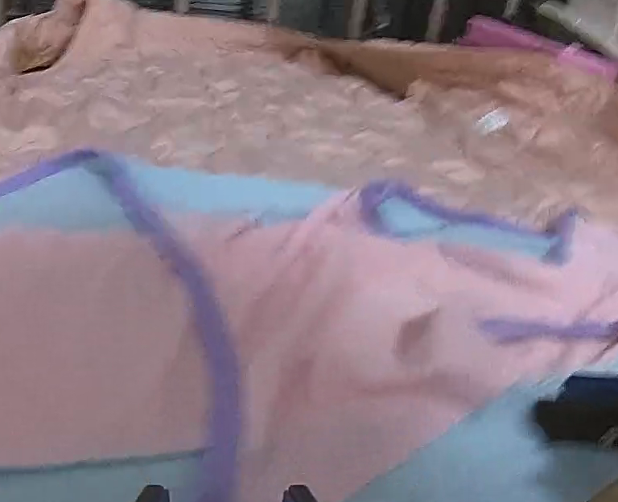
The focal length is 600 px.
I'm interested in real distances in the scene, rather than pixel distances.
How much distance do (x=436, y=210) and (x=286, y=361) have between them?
21.1 cm

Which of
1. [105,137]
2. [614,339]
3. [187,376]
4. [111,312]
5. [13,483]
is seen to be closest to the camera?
[13,483]

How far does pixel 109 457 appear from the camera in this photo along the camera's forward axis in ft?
0.615

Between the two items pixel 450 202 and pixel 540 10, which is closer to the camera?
pixel 450 202

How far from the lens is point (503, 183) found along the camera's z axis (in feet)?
1.747

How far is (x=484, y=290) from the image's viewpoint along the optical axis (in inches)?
13.54

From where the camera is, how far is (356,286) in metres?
0.309

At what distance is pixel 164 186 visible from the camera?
358 millimetres

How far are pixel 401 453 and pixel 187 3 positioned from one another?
0.793 m

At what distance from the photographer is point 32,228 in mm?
309

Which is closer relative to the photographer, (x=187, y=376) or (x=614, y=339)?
(x=187, y=376)

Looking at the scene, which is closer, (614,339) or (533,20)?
(614,339)

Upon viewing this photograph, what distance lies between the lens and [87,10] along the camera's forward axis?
709 mm

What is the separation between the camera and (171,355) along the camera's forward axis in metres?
0.242

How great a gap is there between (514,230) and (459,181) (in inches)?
3.65

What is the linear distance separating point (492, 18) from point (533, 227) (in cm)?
64.4

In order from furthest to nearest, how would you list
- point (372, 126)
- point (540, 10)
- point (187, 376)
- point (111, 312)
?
point (540, 10) → point (372, 126) → point (111, 312) → point (187, 376)

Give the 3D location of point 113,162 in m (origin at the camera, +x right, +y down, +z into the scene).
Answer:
(-0.117, -0.056, 0.353)

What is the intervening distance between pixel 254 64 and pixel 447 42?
377mm

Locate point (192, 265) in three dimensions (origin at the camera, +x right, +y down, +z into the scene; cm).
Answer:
(-5.9, 0.7, 30.3)

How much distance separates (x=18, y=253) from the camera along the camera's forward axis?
29.3cm

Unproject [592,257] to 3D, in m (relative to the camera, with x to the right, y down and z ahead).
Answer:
(0.209, -0.002, 0.411)

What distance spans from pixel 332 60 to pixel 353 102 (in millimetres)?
173
